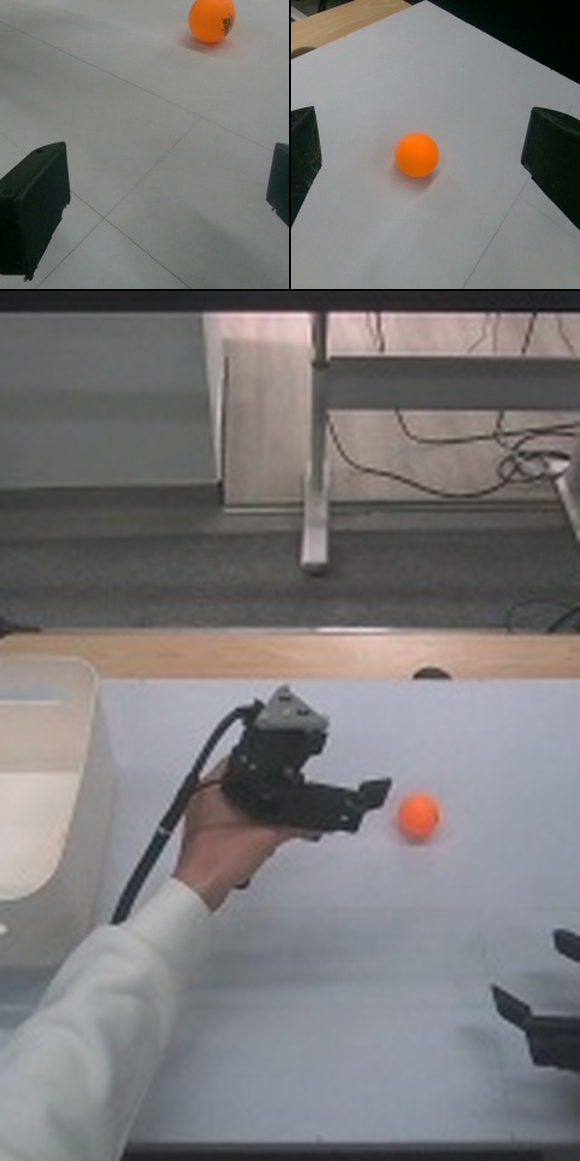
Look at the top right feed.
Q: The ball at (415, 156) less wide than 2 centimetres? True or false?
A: false
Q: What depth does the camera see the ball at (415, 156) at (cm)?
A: Its depth is about 22.2 centimetres.
